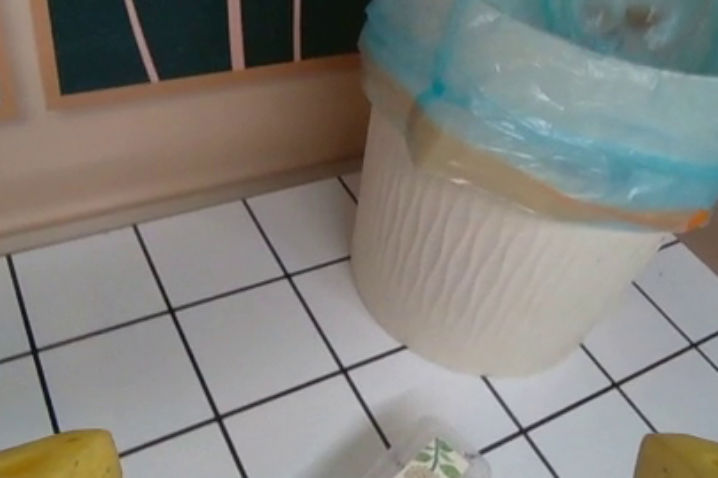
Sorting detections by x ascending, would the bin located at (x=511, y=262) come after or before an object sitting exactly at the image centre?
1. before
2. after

2

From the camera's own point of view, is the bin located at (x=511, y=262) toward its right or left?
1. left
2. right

2

